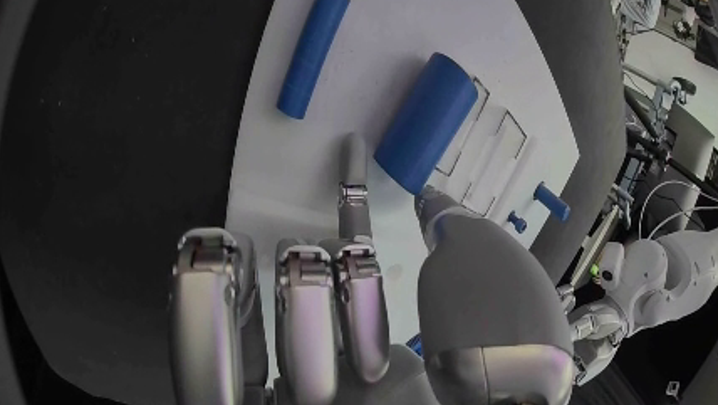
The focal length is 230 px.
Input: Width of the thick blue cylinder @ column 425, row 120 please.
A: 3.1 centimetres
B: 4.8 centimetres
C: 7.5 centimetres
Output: A
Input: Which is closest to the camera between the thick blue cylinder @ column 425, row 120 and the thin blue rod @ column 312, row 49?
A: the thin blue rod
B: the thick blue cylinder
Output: A
